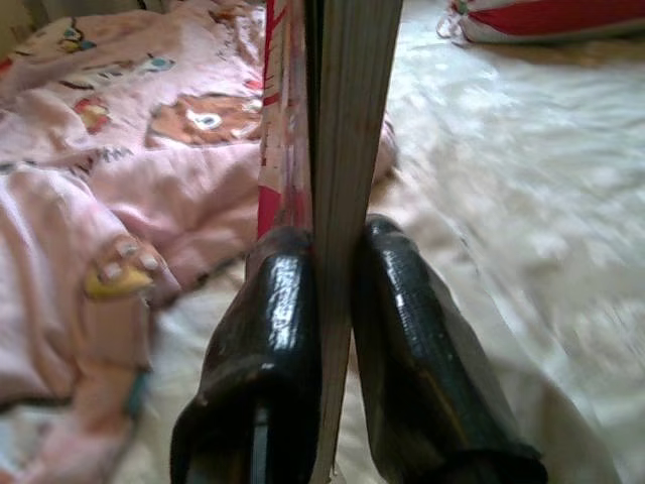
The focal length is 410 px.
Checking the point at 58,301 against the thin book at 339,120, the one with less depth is the thin book at 339,120.
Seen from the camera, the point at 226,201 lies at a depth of 15.9 in.
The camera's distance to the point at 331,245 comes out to 3.4 in.
